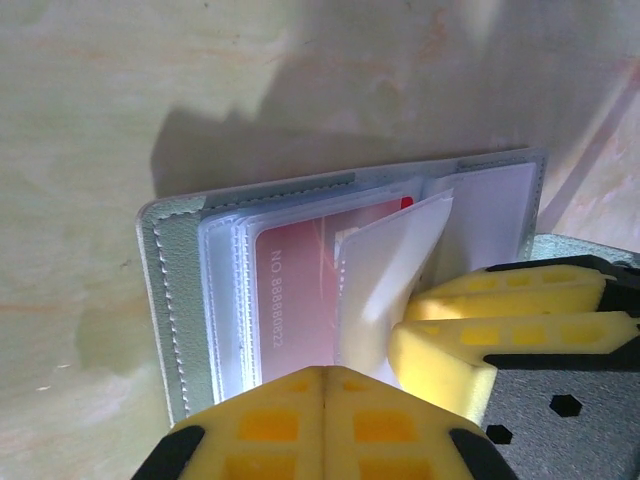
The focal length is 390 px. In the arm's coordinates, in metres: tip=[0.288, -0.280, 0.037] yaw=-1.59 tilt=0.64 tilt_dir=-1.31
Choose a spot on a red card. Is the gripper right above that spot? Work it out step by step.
Red card: pixel (295, 301)
Spot straight below the gripper: (294, 335)
Gap right in the image ~ 0.001 m
Gap up in the image ~ 0.011 m
Image right, in the arm's axes = (cos(yaw), sin(yaw)) = (cos(-1.59), sin(-1.59)) = (-0.019, -1.000)
Image up, in the arm's axes = (-sin(yaw), cos(yaw)) = (1.000, -0.019)
Move = gap right * image right + gap up * image up = 0.001 * (-0.019, -1.000) + 0.011 * (1.000, -0.019) = (0.011, -0.001) m
Goal = tip + move = (0.288, -0.280) + (0.011, -0.001) = (0.299, -0.281) m
Length of the move = sqrt(0.011**2 + (-0.001)**2) = 0.011 m
Lined up (within 0.02 m)? 0.011 < 0.02, so yes
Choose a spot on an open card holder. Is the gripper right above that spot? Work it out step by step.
Open card holder: pixel (175, 301)
Spot straight below the gripper: (294, 335)
Gap right in the image ~ -0.028 m
Gap up in the image ~ 0.017 m
Image right, in the arm's axes = (cos(yaw), sin(yaw)) = (cos(-1.59), sin(-1.59)) = (-0.019, -1.000)
Image up, in the arm's axes = (-sin(yaw), cos(yaw)) = (1.000, -0.019)
Move = gap right * image right + gap up * image up = -0.028 * (-0.019, -1.000) + 0.017 * (1.000, -0.019) = (0.018, 0.028) m
Goal = tip + move = (0.288, -0.280) + (0.018, 0.028) = (0.306, -0.252) m
Length of the move = sqrt(0.018**2 + 0.028**2) = 0.033 m
Lined up (within 0.02 m)? 0.033 >= 0.02, so no
